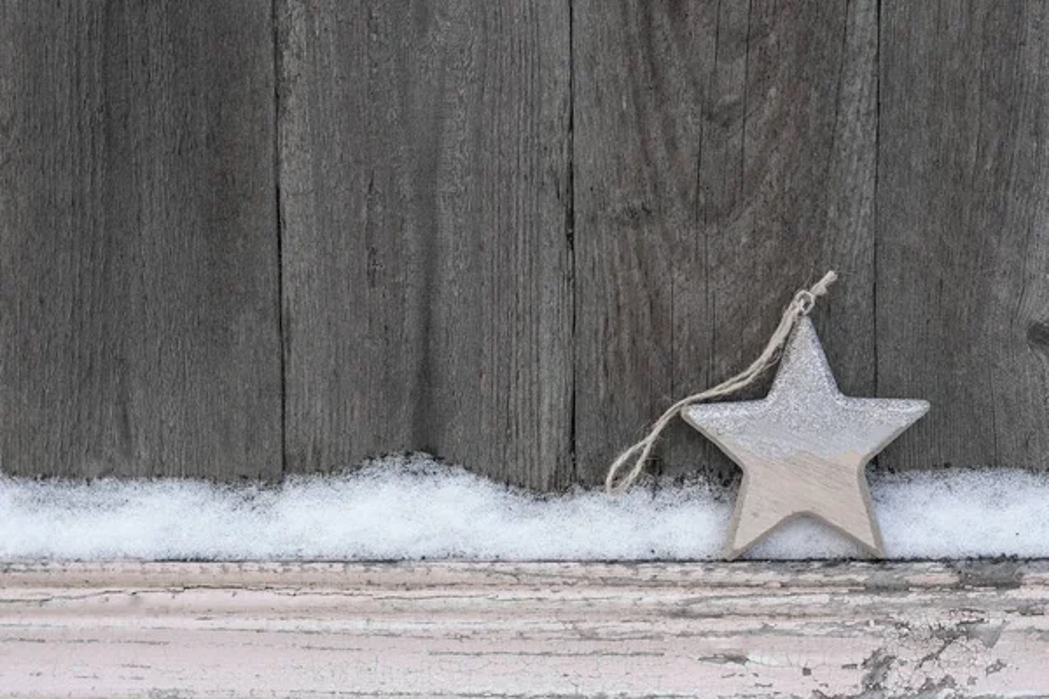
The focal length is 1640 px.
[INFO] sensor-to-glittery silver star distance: 21.6in
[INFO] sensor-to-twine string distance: 22.1in
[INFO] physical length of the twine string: 4.2in
